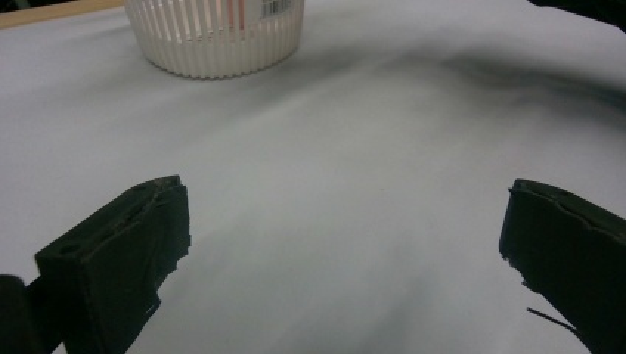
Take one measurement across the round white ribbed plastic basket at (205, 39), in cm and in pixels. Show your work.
Actual span ~ 13.4 cm
Opposite edges: (138, 39), (298, 39)
Span in pixels = 298 - 138 = 160 px
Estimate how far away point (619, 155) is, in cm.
24.5
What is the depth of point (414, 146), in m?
0.230
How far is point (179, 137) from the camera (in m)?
0.214
